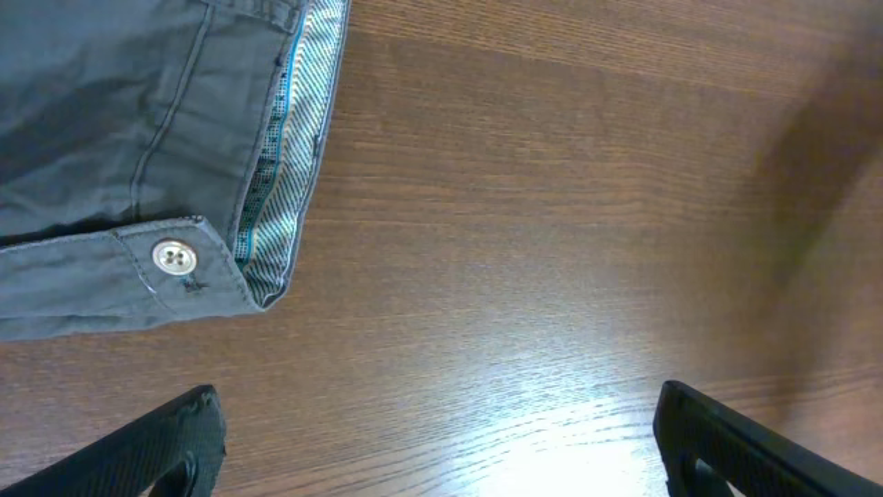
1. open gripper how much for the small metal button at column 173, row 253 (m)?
0.016 m
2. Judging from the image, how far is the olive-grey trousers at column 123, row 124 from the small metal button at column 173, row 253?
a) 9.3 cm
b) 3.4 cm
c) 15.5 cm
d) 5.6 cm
d)
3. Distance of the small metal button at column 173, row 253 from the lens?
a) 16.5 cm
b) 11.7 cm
a)
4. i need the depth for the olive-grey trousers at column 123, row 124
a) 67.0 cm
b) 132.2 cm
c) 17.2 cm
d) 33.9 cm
c)
